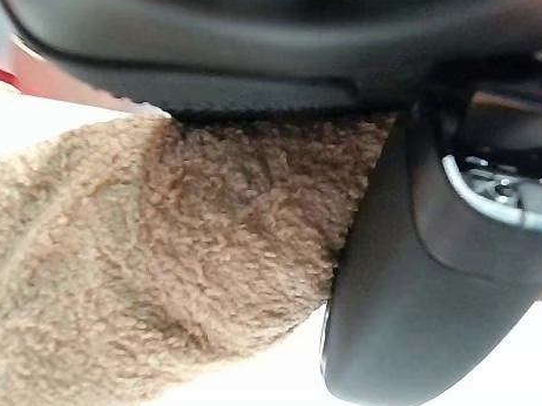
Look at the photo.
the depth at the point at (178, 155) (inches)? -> 3.4 in
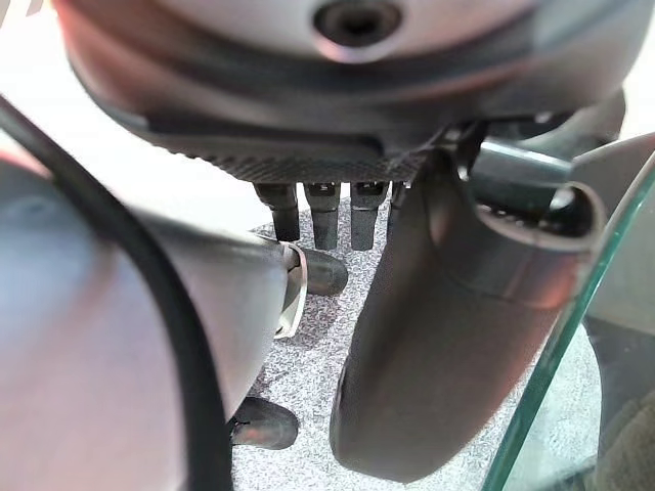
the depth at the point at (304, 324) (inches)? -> 22.2 in
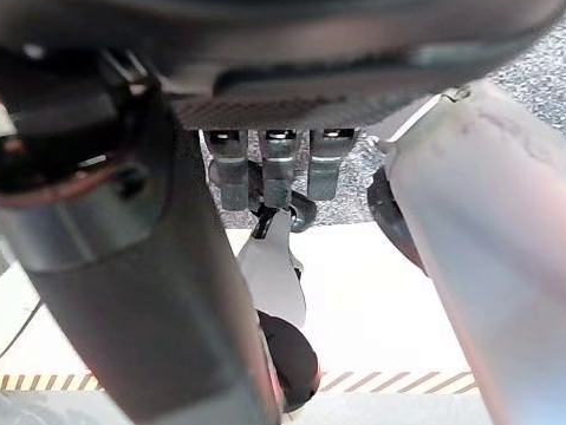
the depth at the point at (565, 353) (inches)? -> 4.5 in
